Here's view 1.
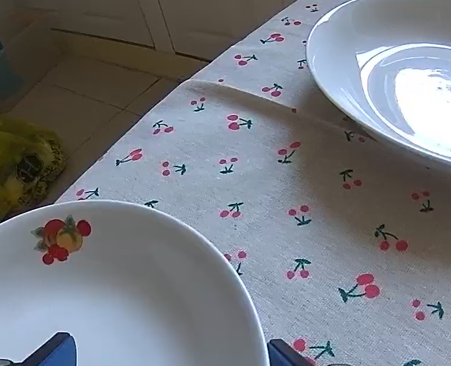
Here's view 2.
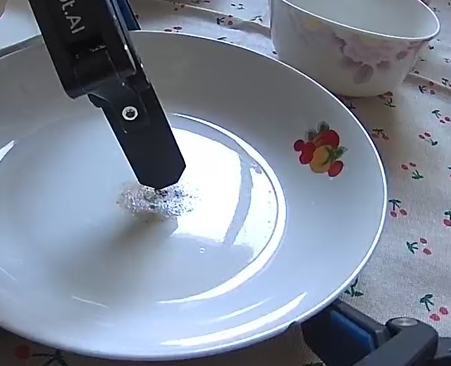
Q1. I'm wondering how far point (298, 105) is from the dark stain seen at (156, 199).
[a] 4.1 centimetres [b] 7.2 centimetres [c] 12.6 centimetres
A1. [b] 7.2 centimetres

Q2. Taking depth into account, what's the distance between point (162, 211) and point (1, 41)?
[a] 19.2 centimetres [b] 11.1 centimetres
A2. [a] 19.2 centimetres

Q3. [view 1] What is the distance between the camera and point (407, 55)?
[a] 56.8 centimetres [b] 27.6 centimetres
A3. [b] 27.6 centimetres

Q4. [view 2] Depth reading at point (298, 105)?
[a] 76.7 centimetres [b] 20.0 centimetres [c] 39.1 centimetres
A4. [b] 20.0 centimetres

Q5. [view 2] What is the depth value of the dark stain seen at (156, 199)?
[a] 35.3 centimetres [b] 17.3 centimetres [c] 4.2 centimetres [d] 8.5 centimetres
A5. [b] 17.3 centimetres

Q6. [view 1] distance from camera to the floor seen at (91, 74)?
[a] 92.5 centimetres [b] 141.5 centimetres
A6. [b] 141.5 centimetres

